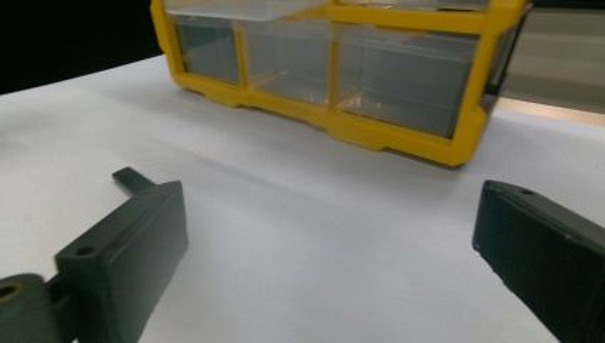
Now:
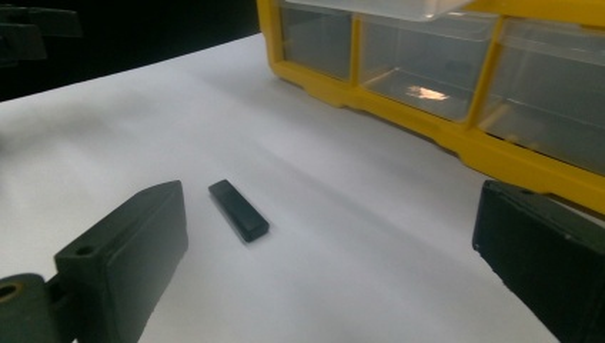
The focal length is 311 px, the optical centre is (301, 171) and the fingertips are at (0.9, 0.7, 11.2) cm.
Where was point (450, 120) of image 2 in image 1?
[316, 104]
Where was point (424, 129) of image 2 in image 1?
[300, 114]
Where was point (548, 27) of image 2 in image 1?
[362, 28]
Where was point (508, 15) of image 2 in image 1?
[334, 20]
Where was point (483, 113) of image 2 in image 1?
[339, 96]
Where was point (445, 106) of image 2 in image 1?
[318, 96]
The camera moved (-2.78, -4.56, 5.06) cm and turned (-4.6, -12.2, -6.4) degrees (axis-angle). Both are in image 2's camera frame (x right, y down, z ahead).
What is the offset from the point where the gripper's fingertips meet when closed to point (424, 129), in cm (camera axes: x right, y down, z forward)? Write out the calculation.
Same point in image 1: (300, 114)
Lens distortion: small
Corrected for the turn = (300, 114) rotated by (4.6, 12.2, 6.4) degrees = (376, 90)
Disparity in x = 376 − 424 = -48 px
Pixels from centre = 376 − 301 = 75 px
Depth = (focal length × move right − pixels from centre × move ahead) ÷ disparity = (311 × (-2.78) − 75 × 5.06) ÷ (-48) = (-864.58 − 379.5) ÷ (-48) = -1244.08 ÷ (-48) = 25.9 cm
Right of the camera = (x − centre x) × depth ÷ focal length = (424 − 301) × 25.9 ÷ 311 = 10.2 cm
Down from the camera = (y − centre y) × depth ÷ focal length = (129 − 171) × 25.9 ÷ 311 = -3.5 cm
From the fingertips = (right, down, depth) − fingertips = (10.2, -3.5, 25.9) − (0.9, 0.7, 11.2) = (9.3, -4.2, 14.7) cm
If I closed now, would that point be between the fingertips? no
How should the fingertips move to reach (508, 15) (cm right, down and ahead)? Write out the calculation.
Same point in image 1: (334, 20)
Lens distortion: small
Corrected for the turn = (334, 20) rotated by (4.6, 12.2, 6.4) degrees = (427, -13)
Disparity in x = 427 − 508 = -81 px
Pixels from centre = 427 − 301 = 126 px
Depth = (focal length × move right − pixels from centre × move ahead) ÷ disparity = (311 × (-2.78) − 126 × 5.06) ÷ (-81) = (-864.58 − 637.56) ÷ (-81) = -1502.14 ÷ (-81) = 18.5 cm
Right of the camera = (x − centre x) × depth ÷ focal length = (508 − 301) × 18.5 ÷ 311 = 12.3 cm
Down from the camera = (y − centre y) × depth ÷ focal length = (15 − 171) × 18.5 ÷ 311 = -9.3 cm
From the fingertips = (right, down, depth) − fingertips = (12.3, -9.3, 18.5) − (0.9, 0.7, 11.2) = (11.4, -10.0, 7.3) cm
If I closed now, would that point be between the fingertips? no
